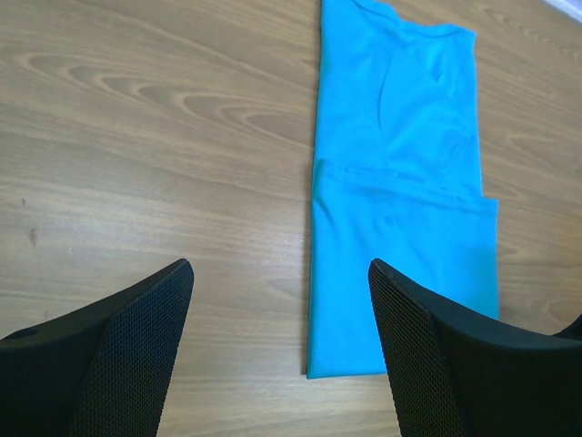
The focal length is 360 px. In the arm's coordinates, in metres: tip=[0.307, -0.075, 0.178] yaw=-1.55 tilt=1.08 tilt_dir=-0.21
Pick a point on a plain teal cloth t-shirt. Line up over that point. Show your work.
Plain teal cloth t-shirt: at (396, 191)
Going straight down, the gripper lands at: (210, 274)
Error right in the image ≈ 0.180 m
Error up in the image ≈ 0.083 m
Image right, in the arm's axes = (cos(yaw), sin(yaw)) = (cos(-1.55), sin(-1.55)) = (0.021, -1.000)
Image up, in the arm's axes = (-sin(yaw), cos(yaw)) = (1.000, 0.021)
Move = error right * image right + error up * image up = 0.180 * (0.021, -1.000) + 0.083 * (1.000, 0.021) = (0.087, -0.178) m
New position = tip + move = (0.307, -0.075) + (0.087, -0.178) = (0.394, -0.253) m
Length of the move = sqrt(0.087^2 + (-0.178)^2) = 0.198 m
Lined up before the move (within 0.02 m)? 0.198 >= 0.02, so no
